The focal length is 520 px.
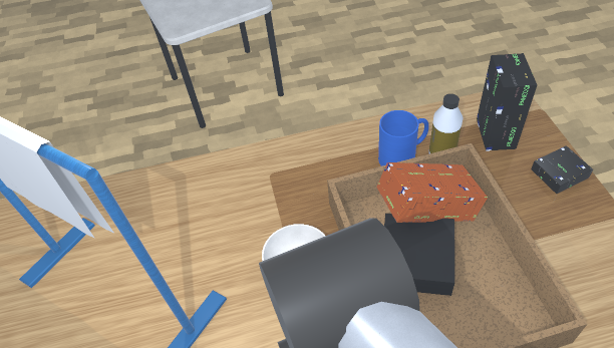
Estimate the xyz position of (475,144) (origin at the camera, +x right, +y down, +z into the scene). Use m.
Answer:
(0.367, -0.063, 1.128)

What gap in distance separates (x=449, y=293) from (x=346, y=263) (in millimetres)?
593

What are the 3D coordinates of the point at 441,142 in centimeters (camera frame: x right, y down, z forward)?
(27.4, -6.3, 105.3)

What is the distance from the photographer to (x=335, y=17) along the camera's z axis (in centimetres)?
276.1

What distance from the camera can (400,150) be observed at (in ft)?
3.428

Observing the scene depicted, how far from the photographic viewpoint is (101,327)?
0.930 metres

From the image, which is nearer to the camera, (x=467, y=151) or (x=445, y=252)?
(x=445, y=252)

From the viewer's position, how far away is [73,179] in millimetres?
669

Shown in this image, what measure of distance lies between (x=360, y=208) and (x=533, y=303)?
360 mm

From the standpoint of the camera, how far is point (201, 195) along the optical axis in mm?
1104

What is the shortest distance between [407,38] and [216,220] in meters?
1.849

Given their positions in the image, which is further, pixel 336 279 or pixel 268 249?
pixel 268 249

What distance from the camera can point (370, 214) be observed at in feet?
3.382

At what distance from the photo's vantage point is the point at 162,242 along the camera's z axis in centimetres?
103.5

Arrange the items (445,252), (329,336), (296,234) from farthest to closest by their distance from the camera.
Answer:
(296,234) > (445,252) > (329,336)

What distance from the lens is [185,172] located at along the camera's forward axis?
114.8 cm

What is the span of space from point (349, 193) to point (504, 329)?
375 mm
